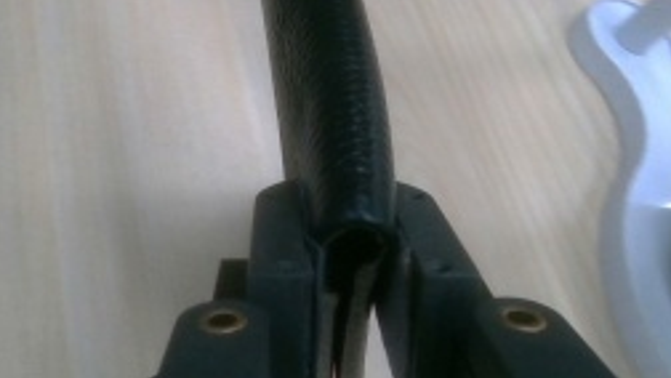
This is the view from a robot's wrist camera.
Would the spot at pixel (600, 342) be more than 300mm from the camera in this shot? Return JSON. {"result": false}
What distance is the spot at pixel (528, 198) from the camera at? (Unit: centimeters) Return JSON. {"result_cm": 26.9}
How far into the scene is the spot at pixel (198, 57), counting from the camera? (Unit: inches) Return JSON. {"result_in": 9.7}
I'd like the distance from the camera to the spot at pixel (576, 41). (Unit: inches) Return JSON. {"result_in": 12.5}
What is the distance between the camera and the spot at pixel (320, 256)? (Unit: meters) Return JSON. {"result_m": 0.084}
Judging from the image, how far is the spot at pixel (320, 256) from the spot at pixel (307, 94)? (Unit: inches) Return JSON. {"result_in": 1.0}
